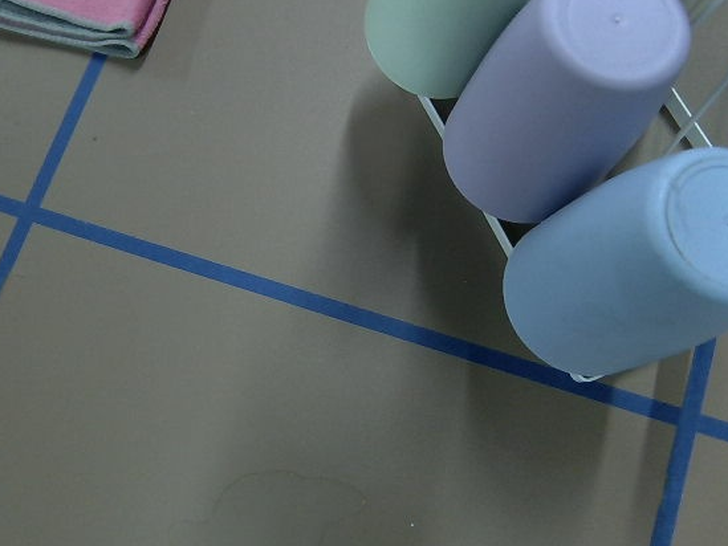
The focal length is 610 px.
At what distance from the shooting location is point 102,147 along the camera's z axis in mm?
381

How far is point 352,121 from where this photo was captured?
37.6 centimetres

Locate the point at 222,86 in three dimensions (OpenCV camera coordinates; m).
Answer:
(-0.090, -0.118, 0.385)

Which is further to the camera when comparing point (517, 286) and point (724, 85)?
point (724, 85)

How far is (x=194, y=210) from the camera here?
370 millimetres

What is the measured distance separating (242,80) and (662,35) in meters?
0.255

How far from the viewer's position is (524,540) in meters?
0.325

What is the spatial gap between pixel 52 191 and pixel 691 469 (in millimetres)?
403

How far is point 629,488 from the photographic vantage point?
12.90 inches

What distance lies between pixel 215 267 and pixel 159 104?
114mm

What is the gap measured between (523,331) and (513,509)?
0.112m

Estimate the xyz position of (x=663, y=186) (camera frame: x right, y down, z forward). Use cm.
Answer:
(9.5, -2.8, 19.5)

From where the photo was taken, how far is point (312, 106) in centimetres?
37.9

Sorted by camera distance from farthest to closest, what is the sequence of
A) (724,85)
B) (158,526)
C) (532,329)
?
(724,85)
(158,526)
(532,329)

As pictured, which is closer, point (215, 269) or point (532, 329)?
point (532, 329)

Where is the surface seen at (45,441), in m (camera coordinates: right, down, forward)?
(-0.181, 0.096, 0.348)

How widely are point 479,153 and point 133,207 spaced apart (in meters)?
0.218

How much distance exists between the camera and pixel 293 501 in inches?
13.20

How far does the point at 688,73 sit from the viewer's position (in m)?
0.369

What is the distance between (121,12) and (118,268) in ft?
0.532

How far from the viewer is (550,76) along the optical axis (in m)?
0.216

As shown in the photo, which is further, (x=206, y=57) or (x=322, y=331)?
(x=206, y=57)

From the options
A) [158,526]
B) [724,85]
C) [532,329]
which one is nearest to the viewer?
[532,329]
